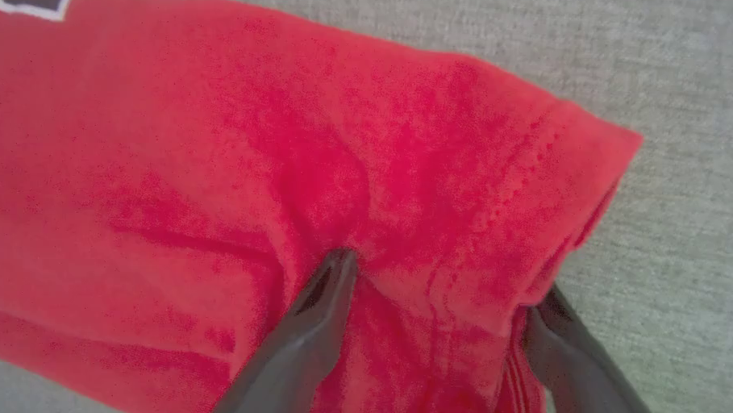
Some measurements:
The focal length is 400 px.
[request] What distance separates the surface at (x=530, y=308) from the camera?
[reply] 0.083 m
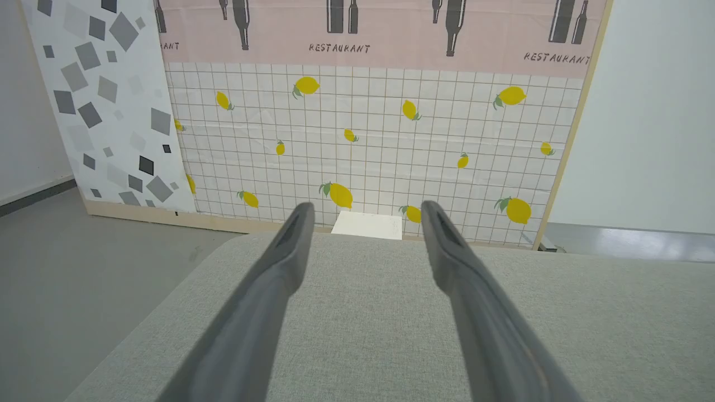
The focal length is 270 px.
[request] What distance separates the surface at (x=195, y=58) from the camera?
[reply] 0.838 m
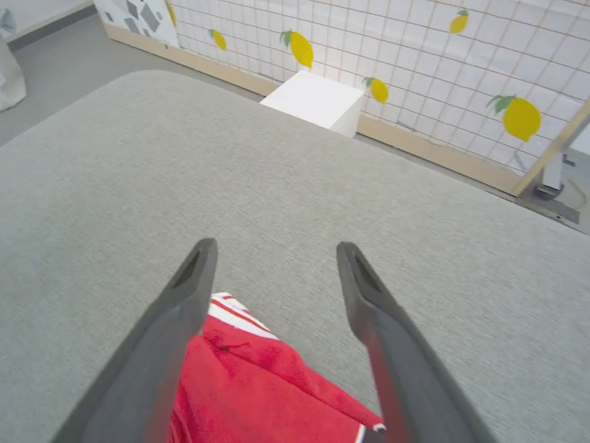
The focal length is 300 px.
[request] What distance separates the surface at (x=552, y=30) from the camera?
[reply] 0.587 m
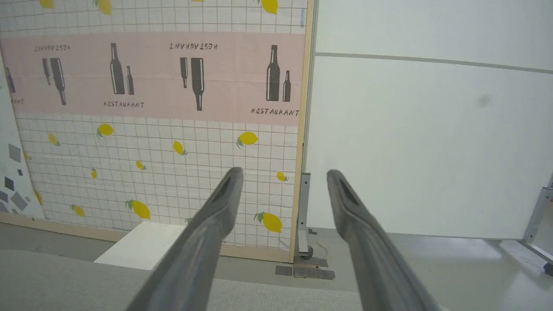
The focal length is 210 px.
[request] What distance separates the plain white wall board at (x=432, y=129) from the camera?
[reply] 0.923 m
